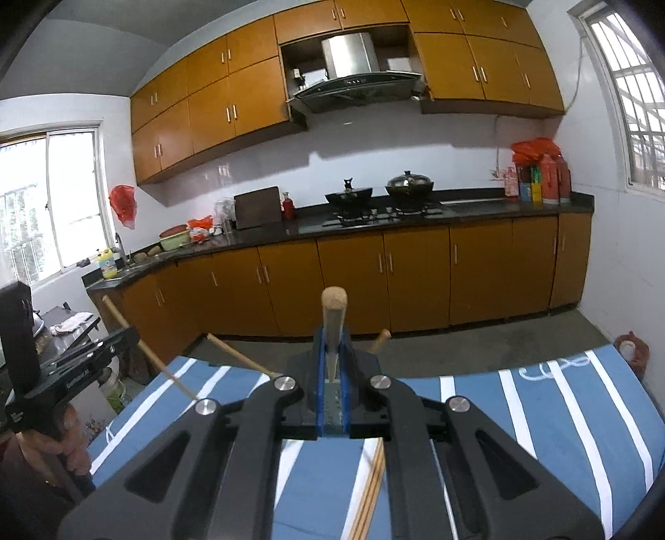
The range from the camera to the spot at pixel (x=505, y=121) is 56 inches.
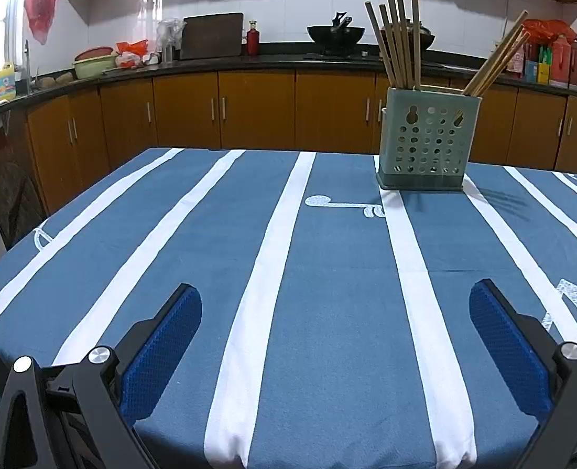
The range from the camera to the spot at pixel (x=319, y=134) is 60 inches.
